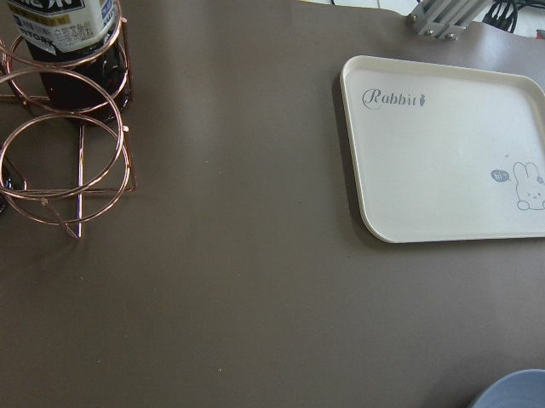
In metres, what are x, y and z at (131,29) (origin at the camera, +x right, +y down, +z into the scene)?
(-0.144, -0.180, 0.402)

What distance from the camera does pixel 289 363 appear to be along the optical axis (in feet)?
1.150

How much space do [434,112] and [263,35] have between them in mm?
227

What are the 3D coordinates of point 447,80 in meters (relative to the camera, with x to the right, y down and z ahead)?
(0.224, -0.162, 0.508)

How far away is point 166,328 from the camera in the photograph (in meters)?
0.330

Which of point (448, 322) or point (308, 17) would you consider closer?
point (448, 322)

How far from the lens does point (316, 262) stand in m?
0.385

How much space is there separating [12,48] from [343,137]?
1.081 ft

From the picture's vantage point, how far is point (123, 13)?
15.91 inches

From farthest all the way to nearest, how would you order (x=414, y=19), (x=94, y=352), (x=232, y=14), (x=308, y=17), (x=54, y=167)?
1. (x=414, y=19)
2. (x=308, y=17)
3. (x=232, y=14)
4. (x=54, y=167)
5. (x=94, y=352)

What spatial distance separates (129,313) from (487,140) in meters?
0.458

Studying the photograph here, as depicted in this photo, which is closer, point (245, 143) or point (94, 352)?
point (94, 352)

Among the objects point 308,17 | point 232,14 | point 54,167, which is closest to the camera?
point 54,167

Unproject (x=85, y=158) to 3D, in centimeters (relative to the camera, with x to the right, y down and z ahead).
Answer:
(-16.6, -4.3, 35.2)

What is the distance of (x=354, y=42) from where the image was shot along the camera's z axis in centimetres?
48.2

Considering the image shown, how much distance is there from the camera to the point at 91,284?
0.324 m

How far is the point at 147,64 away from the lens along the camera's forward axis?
0.395 m

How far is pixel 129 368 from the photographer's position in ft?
1.031

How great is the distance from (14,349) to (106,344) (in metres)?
0.064

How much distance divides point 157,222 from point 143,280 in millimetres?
52

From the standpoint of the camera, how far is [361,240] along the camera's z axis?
1.334 feet

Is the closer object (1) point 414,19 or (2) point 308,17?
(2) point 308,17

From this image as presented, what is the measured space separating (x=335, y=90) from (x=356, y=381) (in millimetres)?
307
